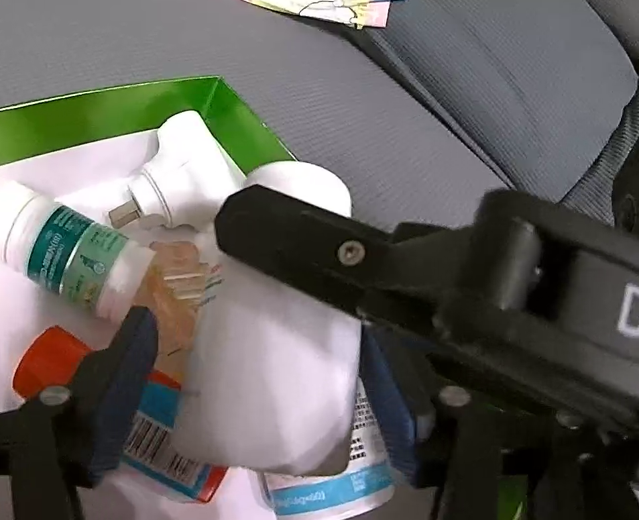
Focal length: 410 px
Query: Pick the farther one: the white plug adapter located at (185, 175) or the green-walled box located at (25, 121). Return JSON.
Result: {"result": "white plug adapter"}
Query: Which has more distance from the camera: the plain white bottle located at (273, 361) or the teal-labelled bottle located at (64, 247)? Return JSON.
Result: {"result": "teal-labelled bottle"}
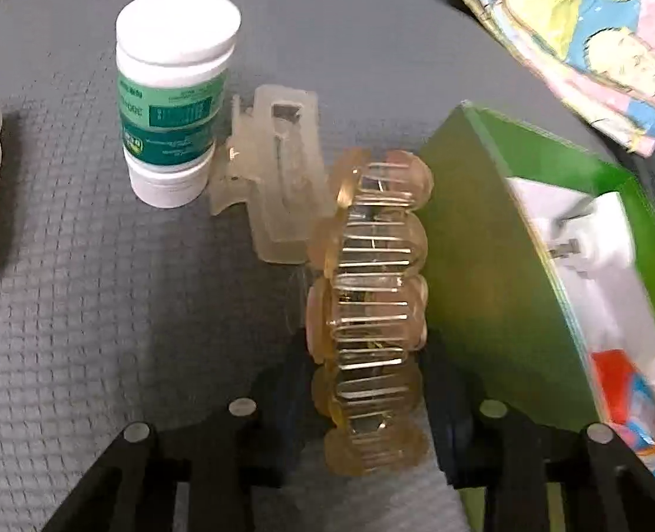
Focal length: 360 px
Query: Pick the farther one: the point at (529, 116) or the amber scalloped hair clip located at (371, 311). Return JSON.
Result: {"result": "point at (529, 116)"}
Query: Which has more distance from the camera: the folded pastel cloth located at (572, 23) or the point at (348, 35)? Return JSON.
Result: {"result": "folded pastel cloth located at (572, 23)"}
